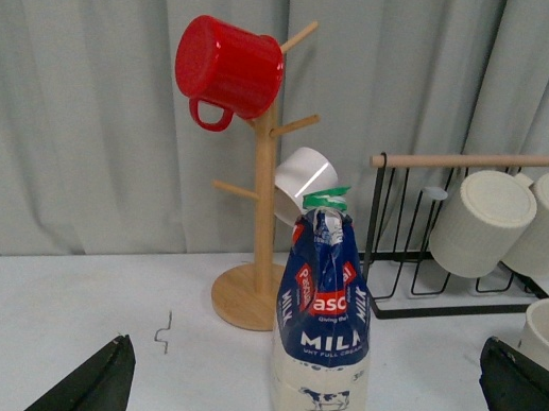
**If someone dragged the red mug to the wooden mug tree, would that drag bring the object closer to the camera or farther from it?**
farther

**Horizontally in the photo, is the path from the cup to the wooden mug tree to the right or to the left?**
left

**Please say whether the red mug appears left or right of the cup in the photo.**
left

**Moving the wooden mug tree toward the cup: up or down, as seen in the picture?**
up

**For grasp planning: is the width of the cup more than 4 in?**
no

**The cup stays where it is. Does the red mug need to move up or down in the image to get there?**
down

